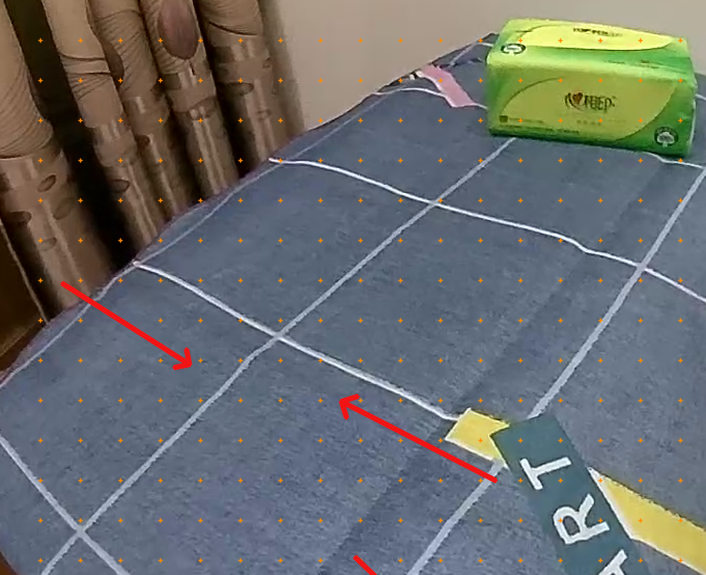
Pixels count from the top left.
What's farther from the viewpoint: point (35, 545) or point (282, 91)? point (282, 91)
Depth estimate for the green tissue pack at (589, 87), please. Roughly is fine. 0.37 metres
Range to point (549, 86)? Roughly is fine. 0.38 metres
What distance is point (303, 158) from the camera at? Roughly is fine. 0.43 metres
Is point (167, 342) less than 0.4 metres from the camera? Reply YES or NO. YES
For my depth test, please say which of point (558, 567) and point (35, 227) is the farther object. point (35, 227)
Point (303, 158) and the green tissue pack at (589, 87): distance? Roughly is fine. 0.19 metres
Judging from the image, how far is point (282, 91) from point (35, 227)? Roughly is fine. 0.40 metres
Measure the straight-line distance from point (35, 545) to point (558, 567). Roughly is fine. 0.21 metres
